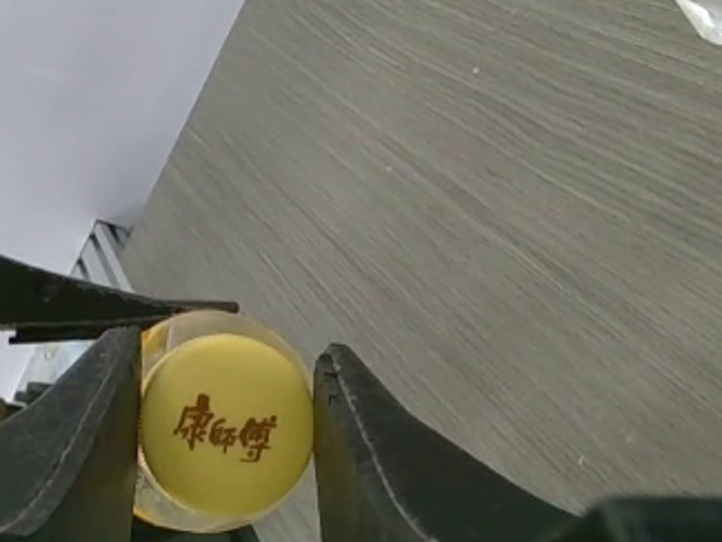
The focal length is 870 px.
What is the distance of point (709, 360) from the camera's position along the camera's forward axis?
13.03 inches

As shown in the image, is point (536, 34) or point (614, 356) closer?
point (614, 356)

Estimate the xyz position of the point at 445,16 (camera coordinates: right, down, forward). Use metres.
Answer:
(0.046, -0.142, 0.491)

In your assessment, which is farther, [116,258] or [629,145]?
[116,258]

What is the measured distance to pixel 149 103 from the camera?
2.518 ft

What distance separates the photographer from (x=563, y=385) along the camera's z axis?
37.5 centimetres

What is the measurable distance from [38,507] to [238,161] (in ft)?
1.855

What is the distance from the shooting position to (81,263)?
0.808 metres

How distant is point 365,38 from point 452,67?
9.0cm

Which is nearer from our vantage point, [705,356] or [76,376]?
[76,376]

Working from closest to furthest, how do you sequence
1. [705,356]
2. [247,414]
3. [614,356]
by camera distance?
[247,414] < [705,356] < [614,356]

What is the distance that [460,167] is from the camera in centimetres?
45.2

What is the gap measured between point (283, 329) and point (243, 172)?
140 mm

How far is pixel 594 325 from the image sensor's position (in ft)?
1.217

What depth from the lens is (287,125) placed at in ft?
1.930

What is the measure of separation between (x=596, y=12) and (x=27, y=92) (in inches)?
19.48

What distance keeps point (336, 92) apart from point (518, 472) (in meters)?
0.276

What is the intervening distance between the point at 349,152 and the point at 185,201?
0.660ft

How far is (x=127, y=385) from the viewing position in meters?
0.124

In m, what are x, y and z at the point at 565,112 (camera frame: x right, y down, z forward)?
(0.092, -0.073, 0.410)

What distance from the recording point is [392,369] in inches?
17.87

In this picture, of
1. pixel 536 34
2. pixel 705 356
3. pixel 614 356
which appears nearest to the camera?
pixel 705 356

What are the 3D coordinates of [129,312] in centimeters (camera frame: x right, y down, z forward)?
(-7.0, 1.2, 25.7)
